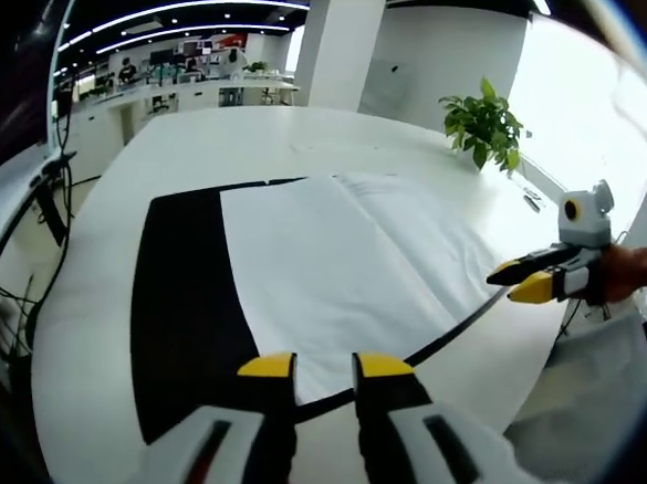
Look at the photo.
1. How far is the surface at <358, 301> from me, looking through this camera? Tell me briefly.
From the lens, the surface at <358, 301> is about 0.209 m away.
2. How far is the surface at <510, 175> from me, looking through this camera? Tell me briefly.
From the lens, the surface at <510, 175> is about 1.016 m away.
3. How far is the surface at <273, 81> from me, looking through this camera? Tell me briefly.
From the lens, the surface at <273, 81> is about 2.353 m away.
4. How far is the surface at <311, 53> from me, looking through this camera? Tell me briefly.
From the lens, the surface at <311, 53> is about 2.101 m away.
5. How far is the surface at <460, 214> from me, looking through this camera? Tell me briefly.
From the lens, the surface at <460, 214> is about 0.404 m away.
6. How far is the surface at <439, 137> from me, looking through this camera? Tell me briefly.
From the lens, the surface at <439, 137> is about 1.138 m away.
